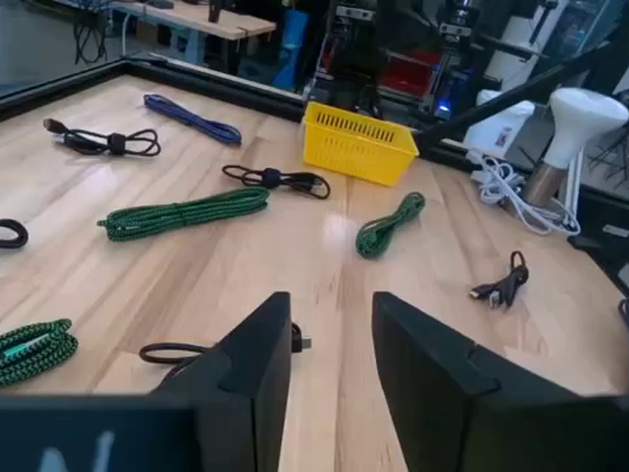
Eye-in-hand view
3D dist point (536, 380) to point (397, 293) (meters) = 0.319
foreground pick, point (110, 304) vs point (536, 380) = point (536, 380)
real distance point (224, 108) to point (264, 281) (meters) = 0.428
